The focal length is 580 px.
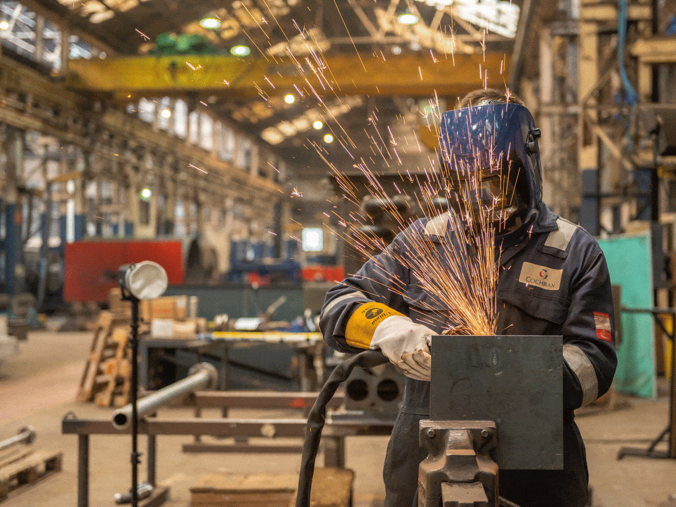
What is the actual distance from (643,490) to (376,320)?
319cm

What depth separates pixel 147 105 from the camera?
12253 millimetres

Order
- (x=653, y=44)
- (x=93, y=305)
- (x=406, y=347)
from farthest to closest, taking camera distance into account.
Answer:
(x=93, y=305) → (x=653, y=44) → (x=406, y=347)

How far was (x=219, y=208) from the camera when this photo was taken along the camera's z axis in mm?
18940

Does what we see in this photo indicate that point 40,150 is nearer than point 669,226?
No

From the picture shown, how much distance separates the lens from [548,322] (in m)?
1.51

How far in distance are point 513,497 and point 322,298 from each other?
361cm

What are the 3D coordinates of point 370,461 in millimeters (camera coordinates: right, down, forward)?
(239, 1515, 4258)

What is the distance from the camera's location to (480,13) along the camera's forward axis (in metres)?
10.8

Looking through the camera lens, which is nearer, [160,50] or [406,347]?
[406,347]

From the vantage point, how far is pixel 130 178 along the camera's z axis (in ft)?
41.6

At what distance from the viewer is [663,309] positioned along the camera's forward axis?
433cm

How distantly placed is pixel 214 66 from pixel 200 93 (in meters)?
0.90

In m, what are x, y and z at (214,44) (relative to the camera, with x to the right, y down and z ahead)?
(-2.04, -3.45, 9.67)

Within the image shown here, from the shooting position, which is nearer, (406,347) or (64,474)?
(406,347)

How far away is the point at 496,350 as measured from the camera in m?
1.07

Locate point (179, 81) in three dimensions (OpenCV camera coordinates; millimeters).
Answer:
(-2500, -2713, 9197)

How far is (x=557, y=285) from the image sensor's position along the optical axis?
1485 mm

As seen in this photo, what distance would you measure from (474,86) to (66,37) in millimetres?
7155

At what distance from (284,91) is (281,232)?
1089 cm

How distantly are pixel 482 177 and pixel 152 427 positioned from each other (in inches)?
91.6

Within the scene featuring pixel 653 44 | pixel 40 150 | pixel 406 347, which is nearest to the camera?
pixel 406 347

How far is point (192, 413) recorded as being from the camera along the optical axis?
18.5 feet
